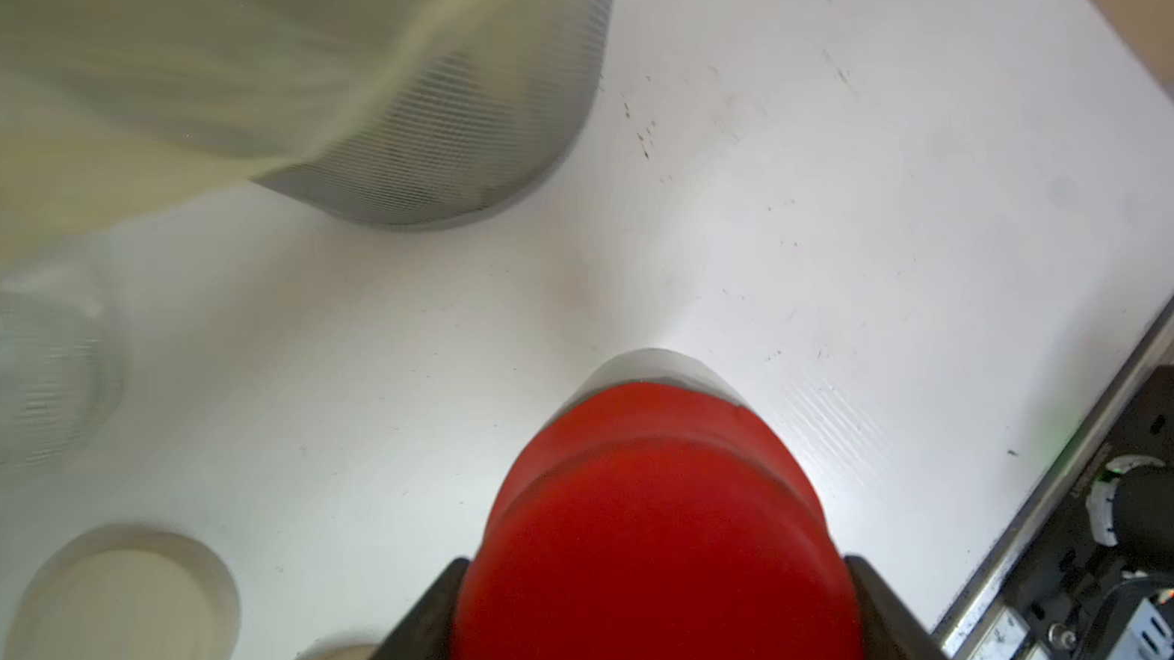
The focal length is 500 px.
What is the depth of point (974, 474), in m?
0.313
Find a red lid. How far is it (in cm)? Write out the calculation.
Position in the image: (657, 610)
Endpoints: (471, 565), (844, 565)
Apparent size = 844 - 471 = 373 px
Physical size ≈ 5.6 cm
Distance from the camera = focal length * physical size / apparent size = 500 * 5.6 / 373 = 7.5 cm
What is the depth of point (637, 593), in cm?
7.0
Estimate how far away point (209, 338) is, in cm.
25.4
